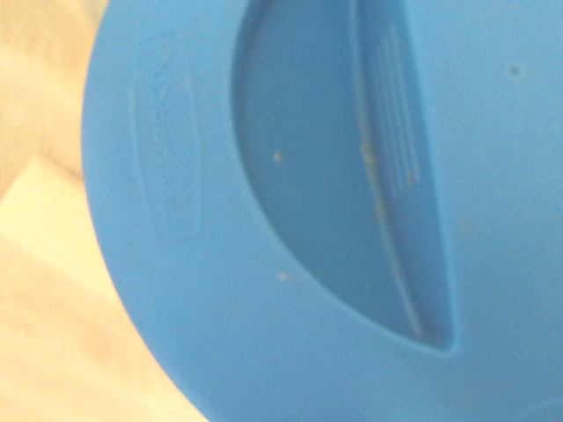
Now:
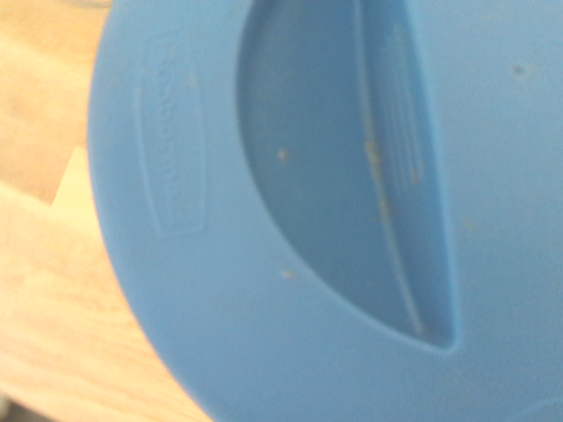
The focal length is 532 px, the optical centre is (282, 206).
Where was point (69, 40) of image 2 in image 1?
[62, 26]
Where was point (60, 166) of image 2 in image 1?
[14, 163]
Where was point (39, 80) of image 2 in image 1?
[12, 59]
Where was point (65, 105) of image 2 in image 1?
[38, 97]
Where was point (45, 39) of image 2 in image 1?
[32, 15]
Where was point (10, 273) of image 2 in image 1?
out of view
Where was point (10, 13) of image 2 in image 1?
out of view
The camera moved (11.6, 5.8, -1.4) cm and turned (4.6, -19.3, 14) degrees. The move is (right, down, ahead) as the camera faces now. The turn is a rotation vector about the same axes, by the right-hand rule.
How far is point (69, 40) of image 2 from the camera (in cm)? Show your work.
In image 1: (62, 26)
Lens distortion: small
Corrected for the turn = (62, 26) rotated by (-4.6, 19.3, -14) degrees = (226, 117)
Parallax in x = 226 - 69 = 157 px
Pixels from centre = 226 - 282 = -56 px
Depth = (focal length × move right - pixels from centre × move ahead) / parallax = (532 × 11.6 - (-56) × (-1.4)) / 157 = (6171.2 - 78.4) / 157 = 6092.8 / 157 = 38.8 cm
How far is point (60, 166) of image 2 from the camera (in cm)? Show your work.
In image 1: (14, 163)
Lens distortion: small
Corrected for the turn = (14, 163) rotated by (-4.6, 19.3, -14) degrees = (214, 247)
Parallax in x = 214 - 60 = 154 px
Pixels from centre = 214 - 282 = -68 px
Depth = (focal length × move right - pixels from centre × move ahead) / parallax = (532 × 11.6 - (-68) × (-1.4)) / 154 = (6171.2 - 95.2) / 154 = 6076 / 154 = 39.5 cm
